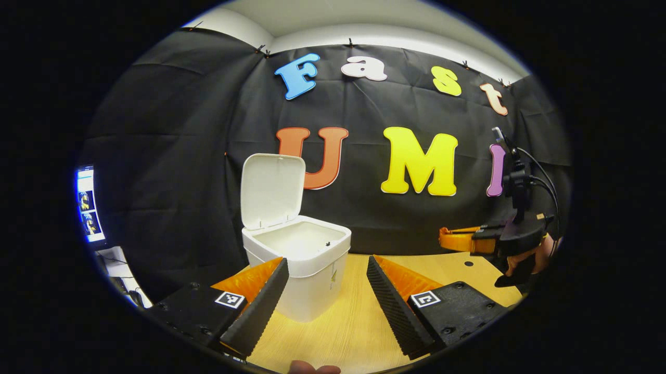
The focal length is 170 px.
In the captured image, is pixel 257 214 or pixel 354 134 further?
pixel 354 134

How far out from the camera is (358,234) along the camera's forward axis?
0.68 meters

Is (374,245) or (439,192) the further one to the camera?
(374,245)

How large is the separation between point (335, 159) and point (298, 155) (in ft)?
0.51

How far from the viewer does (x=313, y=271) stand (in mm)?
256

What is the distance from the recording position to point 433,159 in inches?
22.78

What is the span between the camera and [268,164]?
0.34 m

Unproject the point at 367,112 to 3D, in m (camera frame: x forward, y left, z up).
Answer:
(0.627, -0.148, 0.381)

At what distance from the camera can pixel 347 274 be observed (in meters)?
0.56

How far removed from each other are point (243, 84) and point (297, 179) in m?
0.77

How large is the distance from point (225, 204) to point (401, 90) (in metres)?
1.04

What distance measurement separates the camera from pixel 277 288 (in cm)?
10.2

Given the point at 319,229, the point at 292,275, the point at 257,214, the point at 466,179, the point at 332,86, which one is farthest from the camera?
the point at 332,86

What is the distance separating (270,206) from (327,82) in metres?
0.71

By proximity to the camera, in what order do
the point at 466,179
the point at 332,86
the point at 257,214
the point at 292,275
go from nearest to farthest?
the point at 292,275 < the point at 257,214 < the point at 466,179 < the point at 332,86

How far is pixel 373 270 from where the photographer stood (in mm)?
123

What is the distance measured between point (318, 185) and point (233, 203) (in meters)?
0.43

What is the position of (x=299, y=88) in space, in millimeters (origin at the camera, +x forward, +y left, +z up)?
(668, 167, 582)

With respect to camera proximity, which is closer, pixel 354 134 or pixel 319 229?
pixel 319 229

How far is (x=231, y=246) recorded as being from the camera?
2.319ft

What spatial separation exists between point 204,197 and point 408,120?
37.99 inches

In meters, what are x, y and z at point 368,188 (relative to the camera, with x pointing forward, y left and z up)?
(0.652, -0.142, 0.015)

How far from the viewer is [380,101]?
0.61 meters
